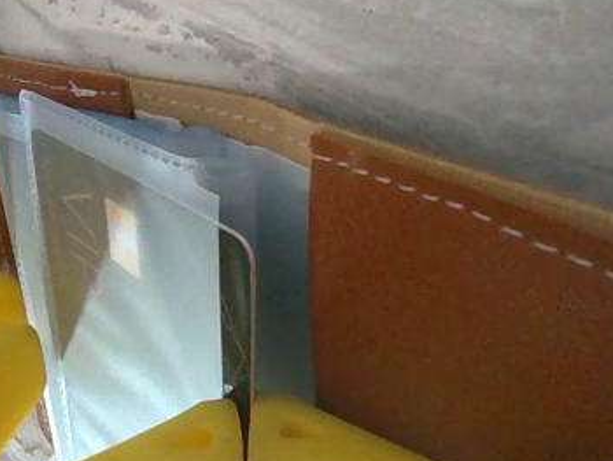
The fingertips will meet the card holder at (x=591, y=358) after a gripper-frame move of 0.03 m to the right, 0.03 m up and 0.02 m back.
